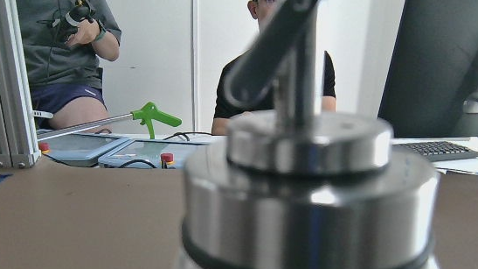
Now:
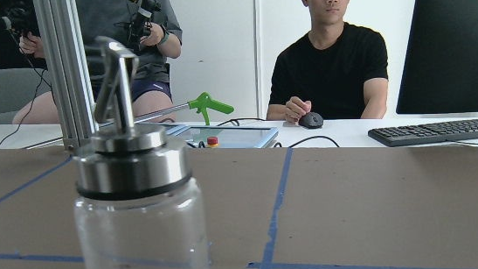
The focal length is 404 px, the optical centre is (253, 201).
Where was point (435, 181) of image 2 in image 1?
[443, 215]
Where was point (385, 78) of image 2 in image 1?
[333, 96]
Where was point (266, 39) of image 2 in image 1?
[204, 50]
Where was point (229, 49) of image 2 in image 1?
[164, 57]
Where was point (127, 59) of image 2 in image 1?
moved
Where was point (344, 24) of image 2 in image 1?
hidden
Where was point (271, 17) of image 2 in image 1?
[209, 27]
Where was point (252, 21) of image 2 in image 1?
[189, 30]
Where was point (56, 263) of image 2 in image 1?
out of view
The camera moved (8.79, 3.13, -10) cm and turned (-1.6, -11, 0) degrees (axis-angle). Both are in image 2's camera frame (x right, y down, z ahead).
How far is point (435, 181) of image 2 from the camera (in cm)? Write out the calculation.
Match in image 1: (443, 215)
Lens distortion: small
Corrected for the turn = (443, 215) rotated by (1.6, 11, 0) degrees = (548, 205)
Shift in x = 548 − 435 = 113 px
Pixels from centre = 548 − 253 = 295 px
Depth = (focal length × move right − pixels from centre × move ahead) / shift = (404 × 8.79 − 295 × (-10)) / 113 = (3551.16 − (-2950)) / 113 = 6501.16 / 113 = 57.5 cm
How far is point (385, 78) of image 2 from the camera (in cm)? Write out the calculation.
Match in image 1: (333, 96)
Lens distortion: small
Corrected for the turn = (333, 96) rotated by (1.6, 11, 0) degrees = (419, 77)
Shift in x = 419 − 385 = 34 px
Pixels from centre = 419 − 253 = 166 px
Depth = (focal length × move right − pixels from centre × move ahead) / shift = (404 × 8.79 − 166 × (-10)) / 34 = (3551.16 − (-1660)) / 34 = 5211.16 / 34 = 153.3 cm
